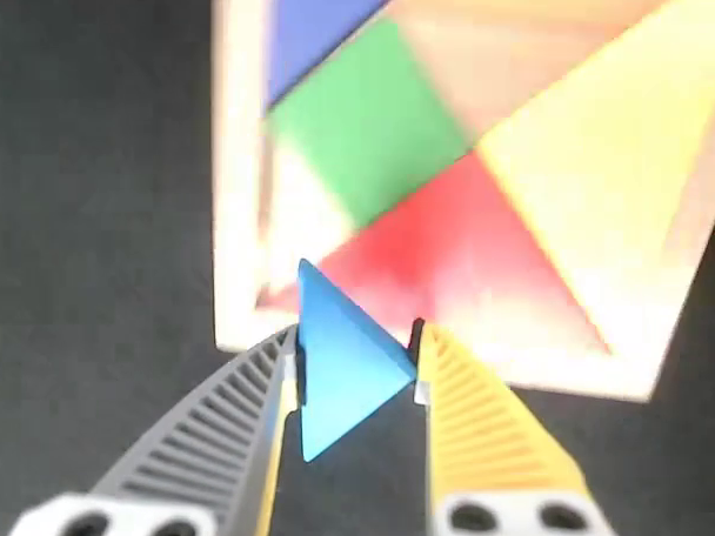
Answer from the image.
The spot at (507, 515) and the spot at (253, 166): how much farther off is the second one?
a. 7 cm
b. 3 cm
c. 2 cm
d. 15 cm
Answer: a
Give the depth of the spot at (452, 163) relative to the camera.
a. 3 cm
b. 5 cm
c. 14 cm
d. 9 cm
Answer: c
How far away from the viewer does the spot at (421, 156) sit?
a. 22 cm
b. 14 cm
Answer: b
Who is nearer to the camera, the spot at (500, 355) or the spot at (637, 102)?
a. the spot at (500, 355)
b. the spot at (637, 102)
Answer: b
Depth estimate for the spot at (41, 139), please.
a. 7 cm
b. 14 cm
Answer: b
